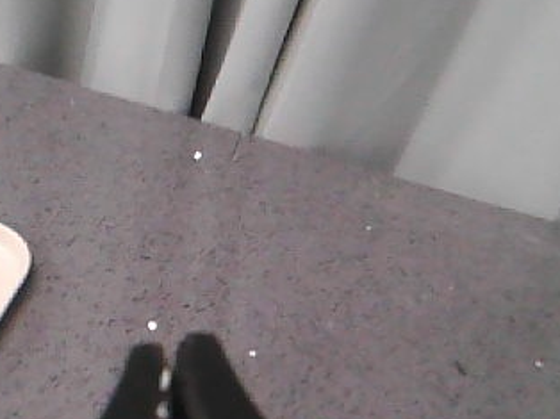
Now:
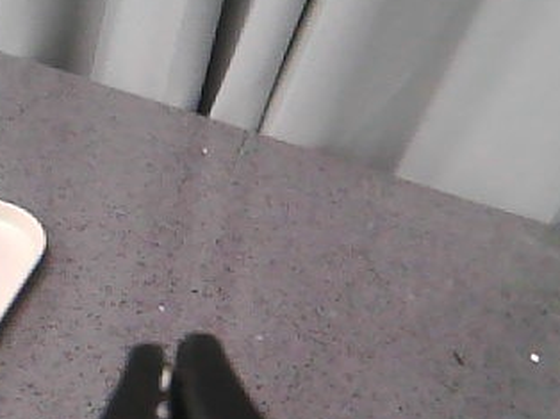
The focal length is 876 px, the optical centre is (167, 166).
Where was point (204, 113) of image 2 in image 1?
[196, 116]
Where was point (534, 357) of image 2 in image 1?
[539, 364]
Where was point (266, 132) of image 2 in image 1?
[260, 134]
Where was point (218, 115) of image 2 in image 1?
[211, 118]
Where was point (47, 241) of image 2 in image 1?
[32, 259]
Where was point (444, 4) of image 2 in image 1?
out of view
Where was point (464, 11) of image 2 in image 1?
[460, 5]
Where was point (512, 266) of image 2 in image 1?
[515, 268]
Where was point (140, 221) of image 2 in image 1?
[129, 234]
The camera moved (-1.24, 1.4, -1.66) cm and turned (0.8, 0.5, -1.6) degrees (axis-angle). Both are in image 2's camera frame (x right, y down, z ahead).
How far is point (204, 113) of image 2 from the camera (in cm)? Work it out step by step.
Match in image 1: (196, 116)
Lens distortion: small
Corrected for the turn = (196, 116) rotated by (-0.8, -0.5, 1.6) degrees = (190, 129)
Shift in y = 129 − 113 = 16 px
Pixels from centre = 129 − 166 = -37 px
Depth = (focal length × move down − pixels from centre × move ahead) / shift = (876 × 1.4 − (-37) × (-1.66)) / 16 = (1226.4 − 61.42) / 16 = 1164.98 / 16 = 72.8 cm
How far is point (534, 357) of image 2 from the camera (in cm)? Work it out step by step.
Match in image 1: (539, 364)
Lens distortion: small
Corrected for the turn = (539, 364) rotated by (-0.8, -0.5, 1.6) degrees = (525, 386)
Shift in y = 386 − 357 = 29 px
Pixels from centre = 386 − 166 = 220 px
Depth = (focal length × move down − pixels from centre × move ahead) / shift = (876 × 1.4 − 220 × (-1.66)) / 29 = (1226.4 − (-365.2)) / 29 = 1591.6 / 29 = 54.9 cm
